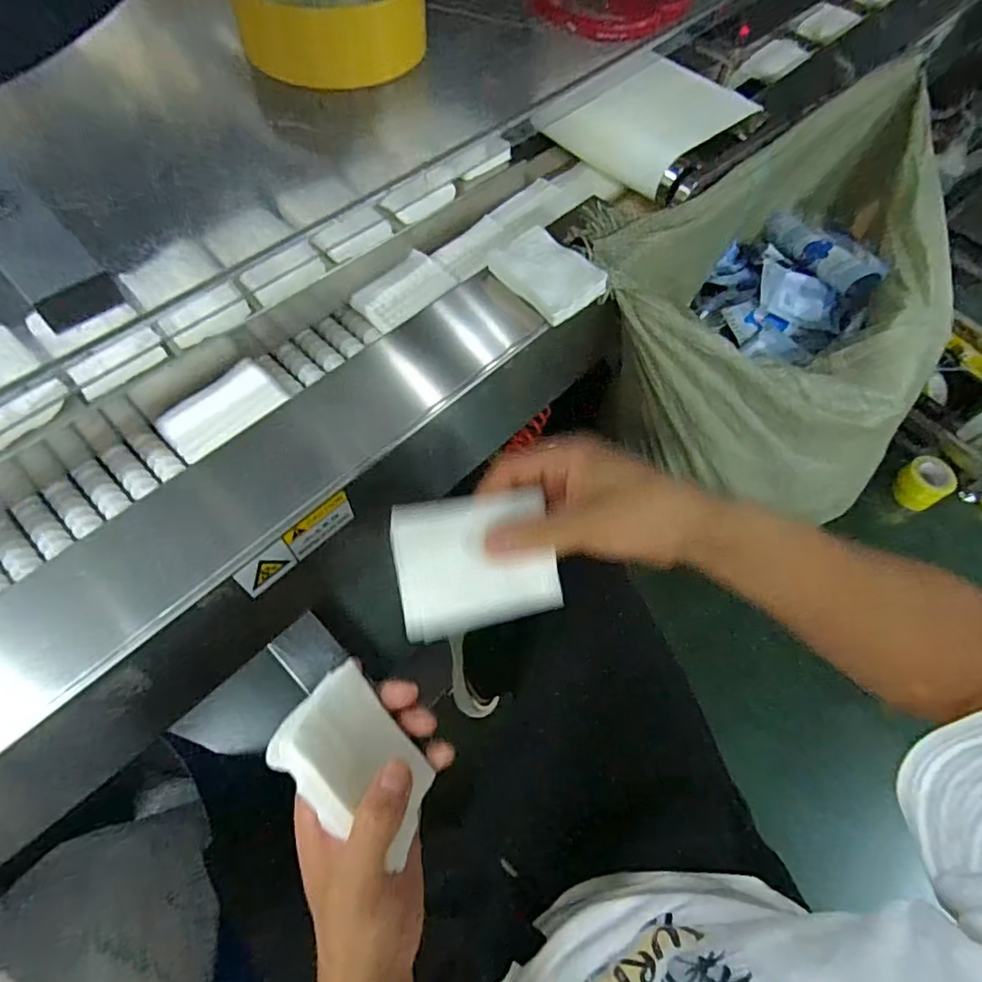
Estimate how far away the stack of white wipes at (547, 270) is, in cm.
55.6
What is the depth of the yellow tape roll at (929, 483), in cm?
150.8
